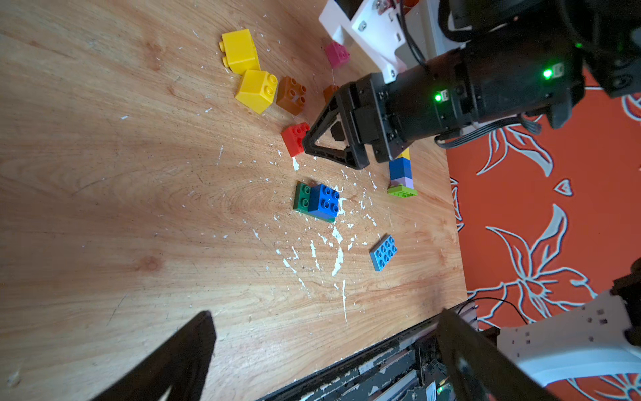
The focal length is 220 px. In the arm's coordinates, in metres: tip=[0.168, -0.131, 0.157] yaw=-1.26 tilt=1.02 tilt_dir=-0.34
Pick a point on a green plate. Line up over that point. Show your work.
Green plate: pixel (302, 196)
Spot straight below the gripper: (207, 290)
Error right in the image ~ 0.097 m
Error up in the image ~ 0.097 m
Image right, in the arm's axes = (cos(yaw), sin(yaw)) = (cos(-1.26), sin(-1.26)) = (0.306, -0.952)
Image up, in the arm's axes = (-sin(yaw), cos(yaw)) = (0.952, 0.306)
Move = error right * image right + error up * image up = 0.097 * (0.306, -0.952) + 0.097 * (0.952, 0.306) = (0.122, -0.063) m
New position = tip + move = (0.168, -0.131) + (0.122, -0.063) = (0.290, -0.194) m
Distance to move = sqrt(0.122**2 + (-0.063)**2) = 0.137 m
Lined up before the move (within 0.02 m)? 0.137 >= 0.02, so no
